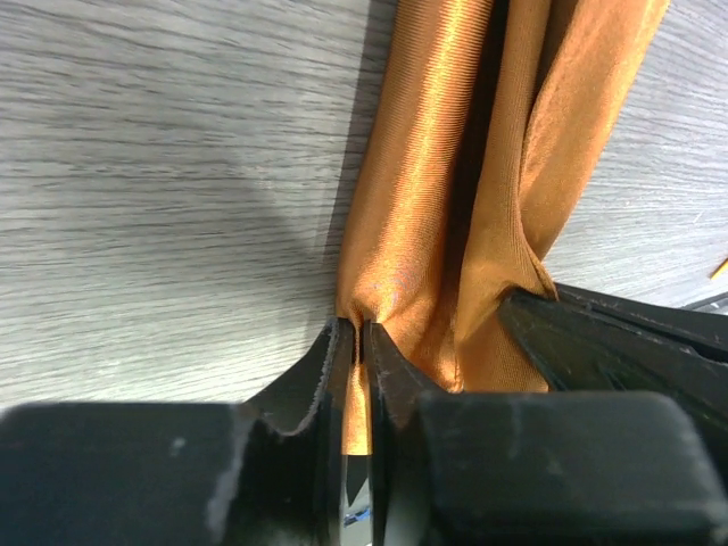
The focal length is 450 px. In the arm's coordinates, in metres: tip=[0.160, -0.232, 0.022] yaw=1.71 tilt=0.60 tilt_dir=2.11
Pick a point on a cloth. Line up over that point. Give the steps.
Cloth: at (504, 93)
Where the gripper would land: (336, 308)
Offset right in the image ~ 0.041 m
Offset up in the image ~ 0.072 m
Image right, in the arm's axes = (cos(yaw), sin(yaw)) = (cos(1.71), sin(1.71)) = (-0.139, 0.990)
Image up, in the arm's axes = (-sin(yaw), cos(yaw)) = (-0.990, -0.139)
Move = offset right * image right + offset up * image up = 0.041 * (-0.139, 0.990) + 0.072 * (-0.990, -0.139) = (-0.077, 0.031) m
Goal = tip + move = (0.160, -0.232) + (-0.077, 0.031) = (0.083, -0.201) m
Length of the move = sqrt((-0.077)**2 + 0.031**2) = 0.083 m
Lined up already (within 0.02 m)? 0.083 >= 0.02, so no
